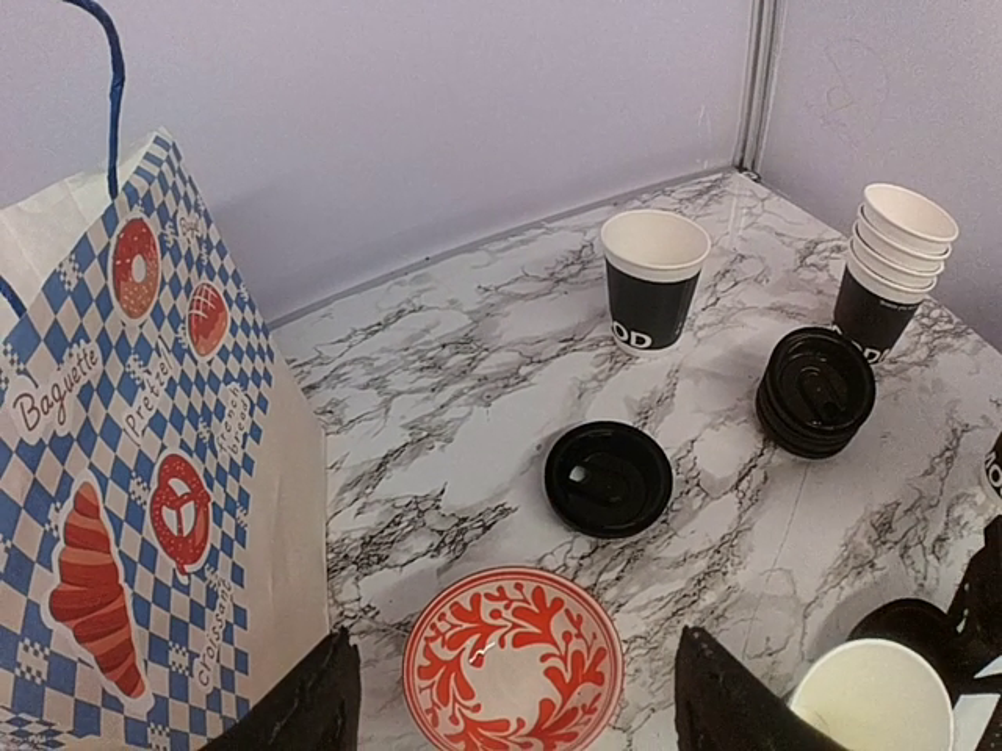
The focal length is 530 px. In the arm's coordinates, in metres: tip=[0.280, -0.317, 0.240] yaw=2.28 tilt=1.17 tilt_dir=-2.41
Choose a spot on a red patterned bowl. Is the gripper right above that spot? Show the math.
Red patterned bowl: pixel (512, 661)
Spot straight below the gripper: (539, 740)
Gap right in the image: about -0.015 m
Gap up in the image: about 0.051 m
Image right, in the arm's axes = (cos(yaw), sin(yaw)) = (cos(2.28), sin(2.28)) = (-0.651, 0.759)
Image up, in the arm's axes = (-sin(yaw), cos(yaw)) = (-0.759, -0.651)
Move = gap right * image right + gap up * image up = -0.015 * (-0.651, 0.759) + 0.051 * (-0.759, -0.651) = (-0.029, -0.045) m
New position = tip + move = (0.280, -0.317) + (-0.029, -0.045) = (0.251, -0.362) m
Distance to move = sqrt((-0.029)^2 + (-0.045)^2) = 0.054 m
Lined up (within 0.02 m)? 0.054 >= 0.02, so no
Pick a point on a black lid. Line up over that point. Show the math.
Black lid: pixel (606, 468)
Spot straight below the gripper: (539, 740)
Gap right in the image: about 0.055 m
Gap up in the image: about 0.185 m
Image right, in the arm's axes = (cos(yaw), sin(yaw)) = (cos(2.28), sin(2.28)) = (-0.651, 0.759)
Image up, in the arm's axes = (-sin(yaw), cos(yaw)) = (-0.759, -0.651)
Move = gap right * image right + gap up * image up = 0.055 * (-0.651, 0.759) + 0.185 * (-0.759, -0.651) = (-0.176, -0.079) m
New position = tip + move = (0.280, -0.317) + (-0.176, -0.079) = (0.104, -0.396) m
Distance to move = sqrt((-0.176)^2 + (-0.079)^2) = 0.193 m
Already lined up (within 0.02 m)? 0.193 >= 0.02, so no
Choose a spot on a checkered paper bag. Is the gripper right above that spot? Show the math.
Checkered paper bag: pixel (162, 441)
Spot straight below the gripper: (539, 740)
Gap right in the image: about -0.155 m
Gap up in the image: about 0.092 m
Image right, in the arm's axes = (cos(yaw), sin(yaw)) = (cos(2.28), sin(2.28)) = (-0.651, 0.759)
Image up, in the arm's axes = (-sin(yaw), cos(yaw)) = (-0.759, -0.651)
Move = gap right * image right + gap up * image up = -0.155 * (-0.651, 0.759) + 0.092 * (-0.759, -0.651) = (0.031, -0.178) m
New position = tip + move = (0.280, -0.317) + (0.031, -0.178) = (0.311, -0.495) m
Distance to move = sqrt(0.031^2 + (-0.178)^2) = 0.181 m
Lined up (within 0.02 m)? 0.181 >= 0.02, so no
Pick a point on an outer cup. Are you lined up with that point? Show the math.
Outer cup: pixel (655, 249)
Spot straight below the gripper: (539, 740)
Gap right in the image: about 0.111 m
Gap up in the image: about 0.342 m
Image right, in the arm's axes = (cos(yaw), sin(yaw)) = (cos(2.28), sin(2.28)) = (-0.651, 0.759)
Image up, in the arm's axes = (-sin(yaw), cos(yaw)) = (-0.759, -0.651)
Move = gap right * image right + gap up * image up = 0.111 * (-0.651, 0.759) + 0.342 * (-0.759, -0.651) = (-0.332, -0.138) m
New position = tip + move = (0.280, -0.317) + (-0.332, -0.138) = (-0.052, -0.455) m
Distance to move = sqrt((-0.332)^2 + (-0.138)^2) = 0.360 m
Lined up (within 0.02 m)? 0.360 >= 0.02, so no
